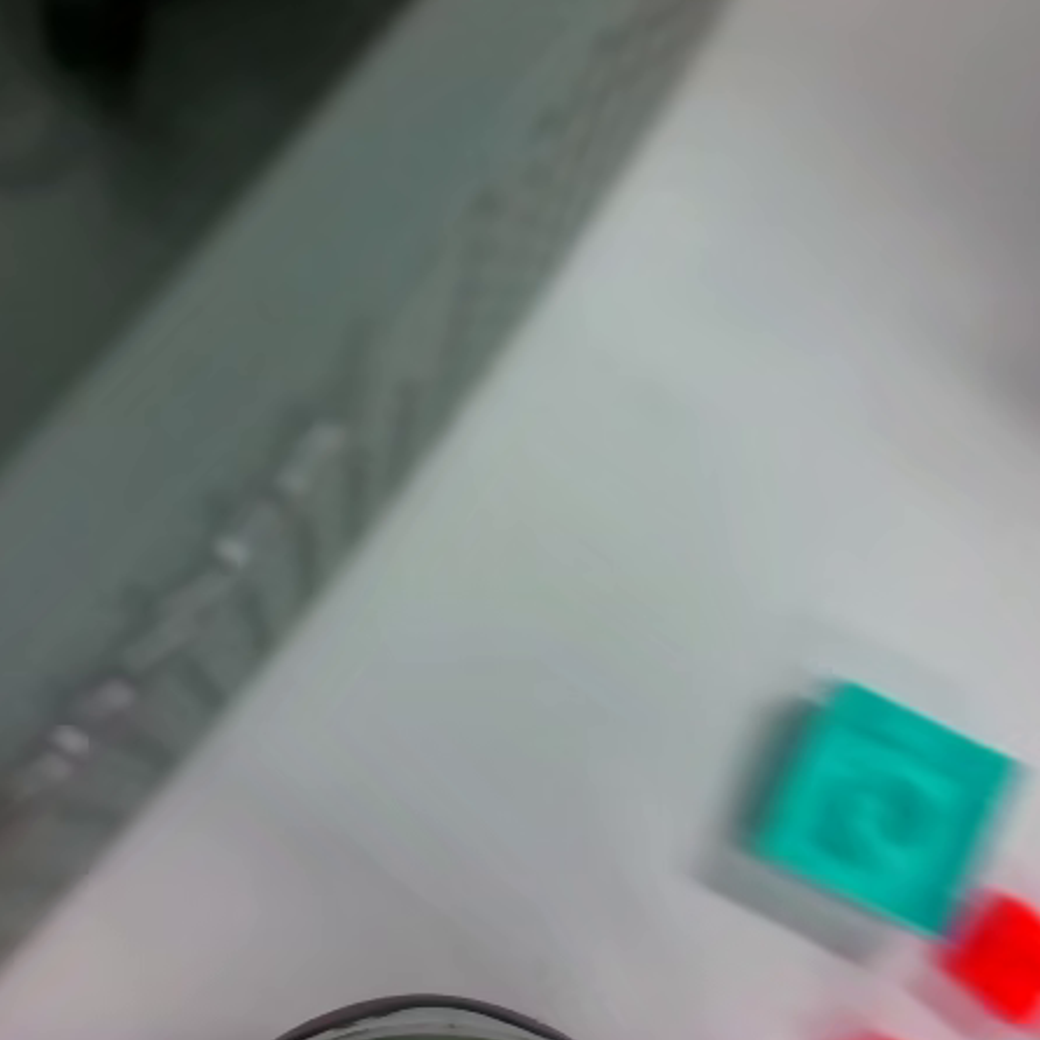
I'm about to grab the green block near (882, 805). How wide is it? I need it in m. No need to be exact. approximately 0.03m
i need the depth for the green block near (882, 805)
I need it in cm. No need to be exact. approximately 23cm
